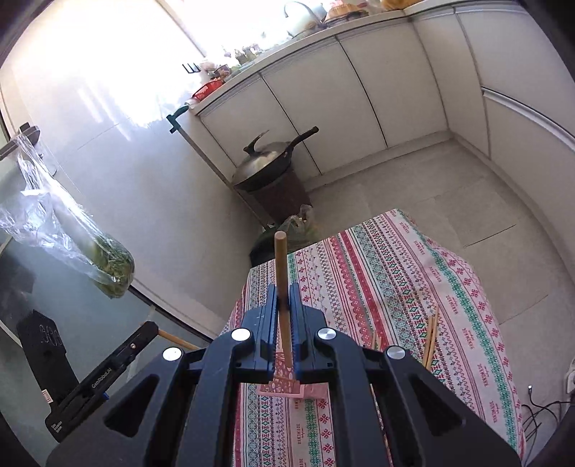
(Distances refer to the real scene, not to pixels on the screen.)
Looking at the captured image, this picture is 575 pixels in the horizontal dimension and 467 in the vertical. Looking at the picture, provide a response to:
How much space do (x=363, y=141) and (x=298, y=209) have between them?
499 mm

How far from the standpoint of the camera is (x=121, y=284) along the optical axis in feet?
0.901

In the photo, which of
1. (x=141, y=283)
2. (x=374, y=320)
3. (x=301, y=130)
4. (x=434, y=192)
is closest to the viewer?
(x=374, y=320)

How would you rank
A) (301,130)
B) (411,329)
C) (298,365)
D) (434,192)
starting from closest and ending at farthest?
(298,365) < (411,329) < (434,192) < (301,130)

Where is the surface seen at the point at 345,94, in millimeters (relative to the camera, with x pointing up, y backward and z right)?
(672, -854, 288)

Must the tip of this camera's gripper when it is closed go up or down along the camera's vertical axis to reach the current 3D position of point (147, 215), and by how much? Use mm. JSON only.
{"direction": "up", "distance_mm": 106}

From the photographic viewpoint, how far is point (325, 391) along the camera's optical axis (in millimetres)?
301

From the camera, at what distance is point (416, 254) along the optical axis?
0.384 metres

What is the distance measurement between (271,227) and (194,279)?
472 mm

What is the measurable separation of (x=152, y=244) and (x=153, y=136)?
0.446 metres

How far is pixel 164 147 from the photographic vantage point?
0.742 meters

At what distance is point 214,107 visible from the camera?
0.949 meters

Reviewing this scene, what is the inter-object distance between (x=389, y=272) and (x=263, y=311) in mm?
373

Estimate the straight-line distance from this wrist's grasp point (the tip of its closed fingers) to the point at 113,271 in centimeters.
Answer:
29.8

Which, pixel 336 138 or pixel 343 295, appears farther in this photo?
pixel 336 138

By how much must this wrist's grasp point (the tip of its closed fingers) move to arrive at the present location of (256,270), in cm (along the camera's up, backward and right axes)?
(-6.0, -50.9, -8.2)

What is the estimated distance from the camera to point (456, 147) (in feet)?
2.816

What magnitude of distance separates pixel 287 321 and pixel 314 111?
3.470 ft

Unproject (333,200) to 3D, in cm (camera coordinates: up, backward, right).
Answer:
(19.4, -112.6, 25.8)

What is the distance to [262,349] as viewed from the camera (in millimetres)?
72

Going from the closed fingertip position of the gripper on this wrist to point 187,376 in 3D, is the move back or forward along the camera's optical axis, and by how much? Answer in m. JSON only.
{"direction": "back", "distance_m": 0.070}

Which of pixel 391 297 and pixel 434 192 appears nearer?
pixel 391 297

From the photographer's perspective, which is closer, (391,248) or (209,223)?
(391,248)

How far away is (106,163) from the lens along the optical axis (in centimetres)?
48.5

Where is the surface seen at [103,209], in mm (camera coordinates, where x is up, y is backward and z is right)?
(76, -455, -493)

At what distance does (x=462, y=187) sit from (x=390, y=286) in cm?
72.0

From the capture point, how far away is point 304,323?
83mm
